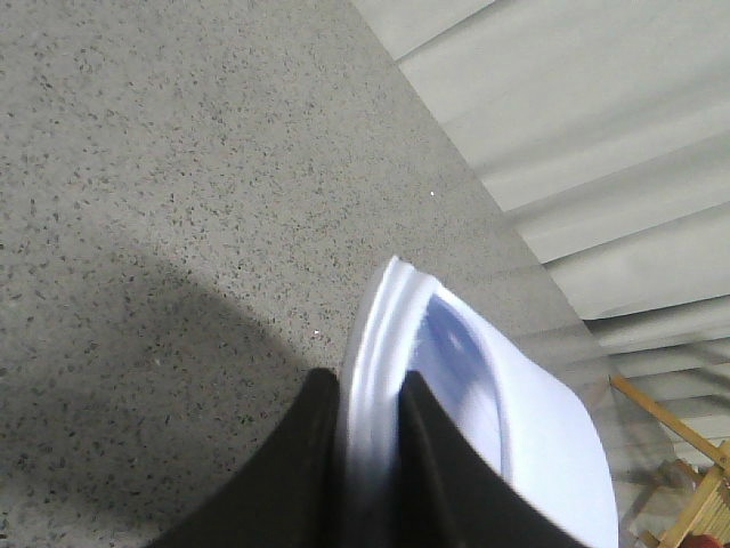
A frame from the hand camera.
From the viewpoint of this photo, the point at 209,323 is 27.2 centimetres away.
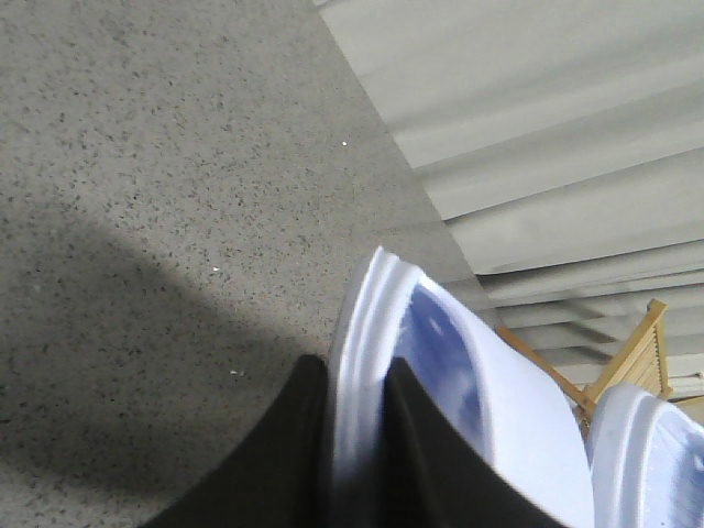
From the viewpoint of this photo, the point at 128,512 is 24.3 centimetres away.
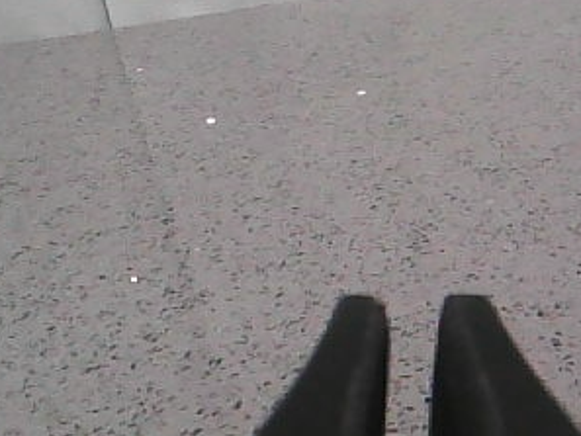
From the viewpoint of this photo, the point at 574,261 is 29.6 centimetres away.
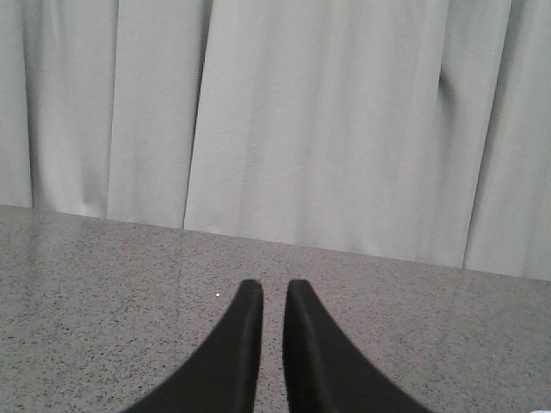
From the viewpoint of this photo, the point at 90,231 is 60.7 centimetres away.
